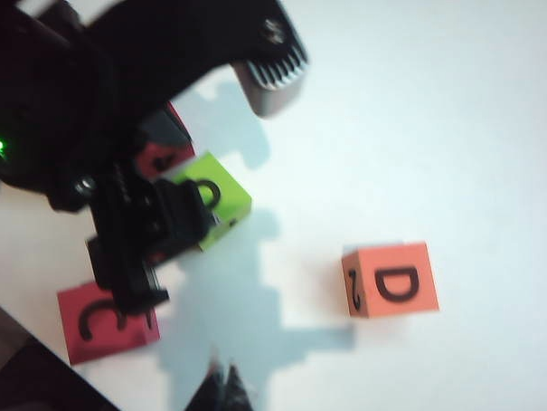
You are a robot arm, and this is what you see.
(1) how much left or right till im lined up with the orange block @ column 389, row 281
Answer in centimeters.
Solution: 9.5 cm right
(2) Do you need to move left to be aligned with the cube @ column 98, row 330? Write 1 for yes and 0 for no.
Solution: 1
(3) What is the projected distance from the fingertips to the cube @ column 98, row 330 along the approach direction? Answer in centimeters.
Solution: ~13.1 cm
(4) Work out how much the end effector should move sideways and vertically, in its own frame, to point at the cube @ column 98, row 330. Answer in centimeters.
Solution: 10.4 cm left, 12.8 cm down
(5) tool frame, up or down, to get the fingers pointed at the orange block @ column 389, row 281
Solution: down
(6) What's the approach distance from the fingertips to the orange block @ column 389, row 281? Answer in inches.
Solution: ~6.5 in
